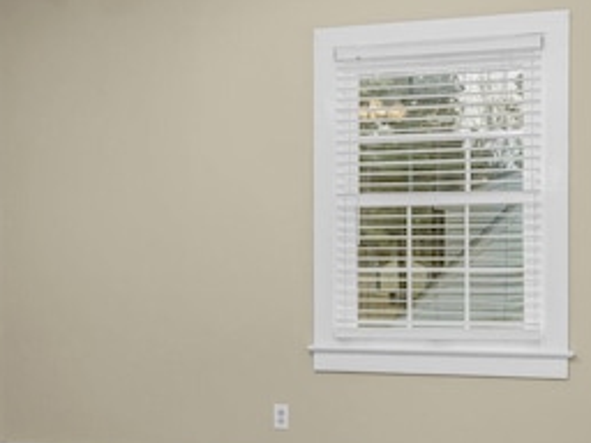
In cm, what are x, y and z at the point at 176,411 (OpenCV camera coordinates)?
(-62, 98, 443)

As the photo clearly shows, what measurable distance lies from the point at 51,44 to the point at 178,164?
3.25ft

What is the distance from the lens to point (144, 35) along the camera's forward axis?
4.54 meters

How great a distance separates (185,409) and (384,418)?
1017 millimetres

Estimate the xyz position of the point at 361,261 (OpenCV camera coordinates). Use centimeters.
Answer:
(32, 20, 428)

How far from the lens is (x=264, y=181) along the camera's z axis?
172 inches

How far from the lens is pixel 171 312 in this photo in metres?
4.47

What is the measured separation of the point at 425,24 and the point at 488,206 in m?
0.91

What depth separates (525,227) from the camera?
4.09 meters

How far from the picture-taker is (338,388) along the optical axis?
13.9 ft

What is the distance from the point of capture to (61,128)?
15.3 ft

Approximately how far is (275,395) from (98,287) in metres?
1.11

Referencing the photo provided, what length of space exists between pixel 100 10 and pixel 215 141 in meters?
0.96

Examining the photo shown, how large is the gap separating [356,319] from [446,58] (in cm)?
132

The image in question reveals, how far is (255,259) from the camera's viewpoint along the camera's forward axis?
4.37m

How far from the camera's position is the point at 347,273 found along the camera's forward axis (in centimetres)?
429

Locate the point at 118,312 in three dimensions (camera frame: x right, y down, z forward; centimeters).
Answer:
(-93, 48, 454)

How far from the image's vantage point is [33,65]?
4704 millimetres
